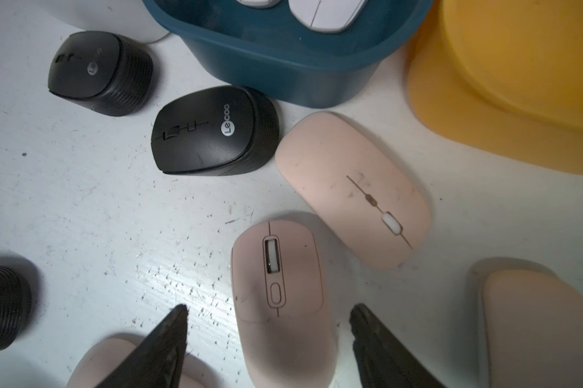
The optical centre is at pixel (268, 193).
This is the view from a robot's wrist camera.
how far away is the black mouse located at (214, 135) from the gripper's fingertips in x, y and z? use centimetres and camera axes x right, y up, z backward, measuring from the fingertips.

(-3.8, 8.6, -5.0)

